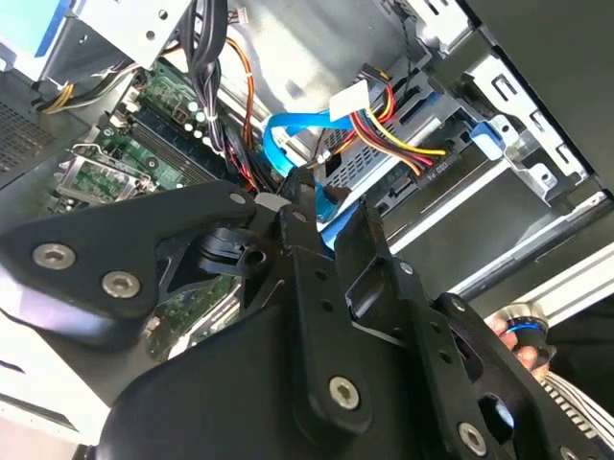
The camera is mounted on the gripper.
<question>Check which of the point at 142,38 and the point at 415,219 is farther from the camera. Format: JSON</question>
<answer>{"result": "point at 415,219"}</answer>
<question>Give me the depth of the point at 592,53. Report lengths in mm. No need to be exact. Format: JSON</question>
<answer>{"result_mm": 143}</answer>
<question>Am I right that the point at 32,247 is closer to the camera than the point at 336,28, or not? Format: JSON</question>
<answer>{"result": true}</answer>
<question>How far is the point at 380,405 from me, looking through this camera? Report lengths in mm. No need to be exact. Format: JSON</question>
<answer>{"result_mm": 72}</answer>
